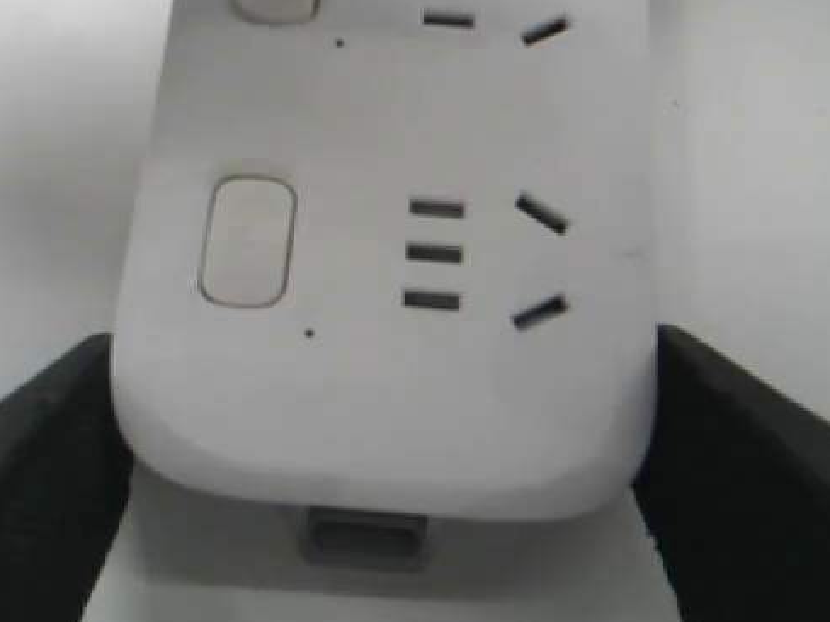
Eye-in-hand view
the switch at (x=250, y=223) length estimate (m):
0.016
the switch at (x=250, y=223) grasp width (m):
0.010
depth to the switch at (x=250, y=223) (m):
0.103
